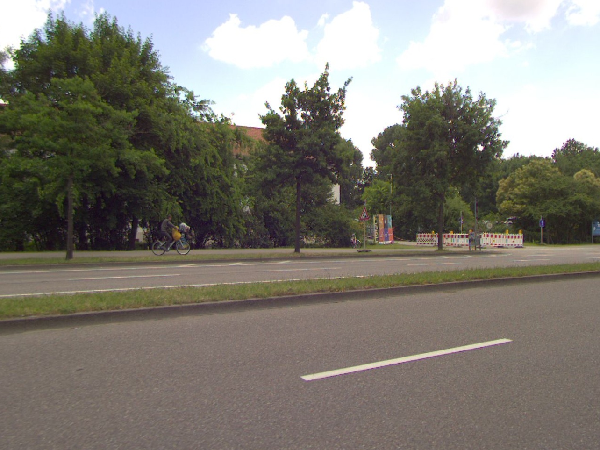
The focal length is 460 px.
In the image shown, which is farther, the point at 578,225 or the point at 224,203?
the point at 578,225

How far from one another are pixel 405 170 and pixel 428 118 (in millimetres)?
4068

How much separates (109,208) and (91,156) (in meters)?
7.01

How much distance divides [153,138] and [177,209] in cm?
521

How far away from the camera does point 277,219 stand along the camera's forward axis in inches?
1238

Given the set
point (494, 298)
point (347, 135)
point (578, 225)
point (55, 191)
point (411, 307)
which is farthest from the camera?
point (578, 225)

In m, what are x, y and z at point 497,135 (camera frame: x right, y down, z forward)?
(10.88, -4.74, 25.55)

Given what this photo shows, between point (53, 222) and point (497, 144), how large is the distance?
26.0 metres

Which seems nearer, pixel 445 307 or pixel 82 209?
pixel 445 307

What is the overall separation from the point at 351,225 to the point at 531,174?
28.0 metres

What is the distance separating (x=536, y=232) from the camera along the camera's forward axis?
49621 mm

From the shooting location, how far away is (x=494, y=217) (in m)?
55.8

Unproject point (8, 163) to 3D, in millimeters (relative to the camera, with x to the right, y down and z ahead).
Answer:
(-13485, -2728, 20896)

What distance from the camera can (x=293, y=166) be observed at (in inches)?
836

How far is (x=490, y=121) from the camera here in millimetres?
26476

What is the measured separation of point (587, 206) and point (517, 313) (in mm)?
50579

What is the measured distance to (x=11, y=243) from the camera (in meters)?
23.1

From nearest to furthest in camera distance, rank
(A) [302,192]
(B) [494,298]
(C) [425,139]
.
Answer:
(B) [494,298]
(C) [425,139]
(A) [302,192]

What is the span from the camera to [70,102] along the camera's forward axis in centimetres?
1666

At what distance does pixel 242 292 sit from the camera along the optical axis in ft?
24.4

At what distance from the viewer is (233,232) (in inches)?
1160

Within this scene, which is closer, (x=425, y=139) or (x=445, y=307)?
(x=445, y=307)

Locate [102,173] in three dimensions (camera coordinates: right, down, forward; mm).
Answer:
(-10031, -2522, 23021)
